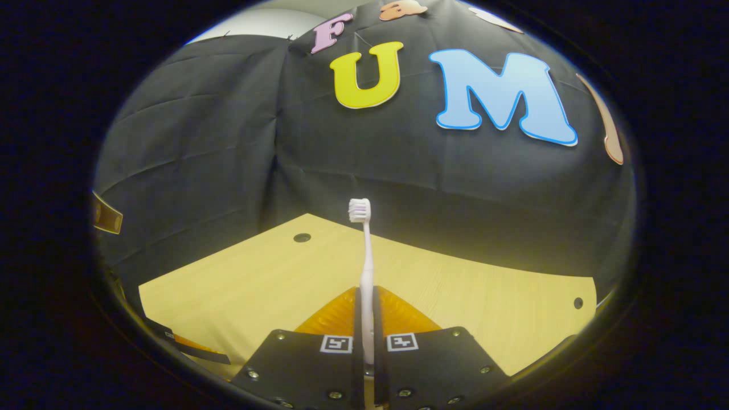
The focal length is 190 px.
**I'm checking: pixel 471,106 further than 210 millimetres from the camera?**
Yep

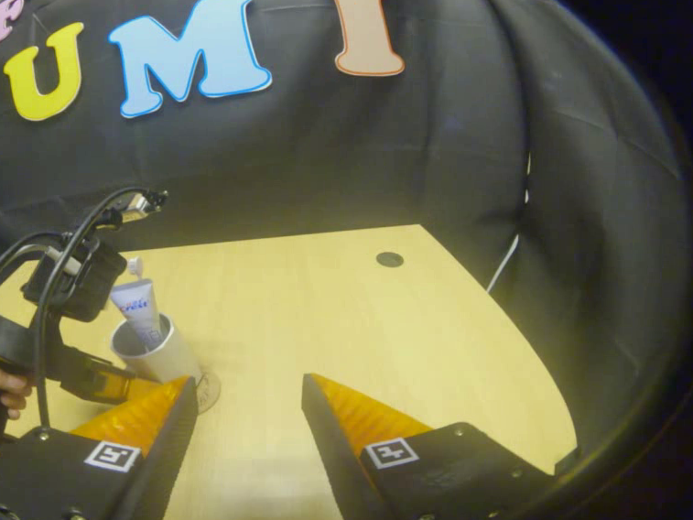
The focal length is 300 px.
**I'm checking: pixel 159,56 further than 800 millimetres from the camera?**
Nope

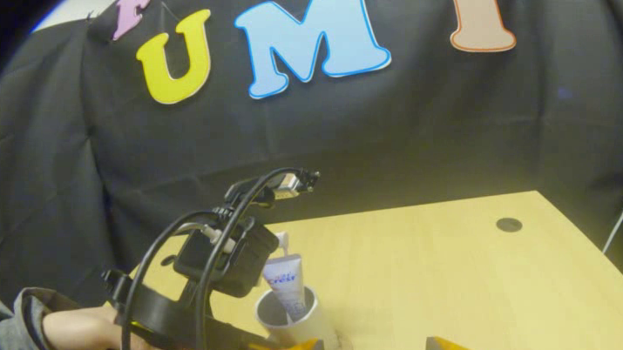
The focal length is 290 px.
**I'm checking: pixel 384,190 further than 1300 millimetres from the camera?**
Nope

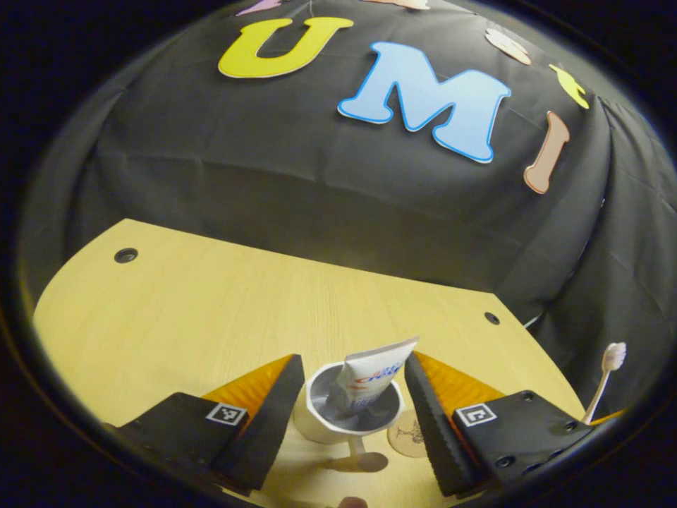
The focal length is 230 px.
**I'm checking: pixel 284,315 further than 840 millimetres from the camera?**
Nope

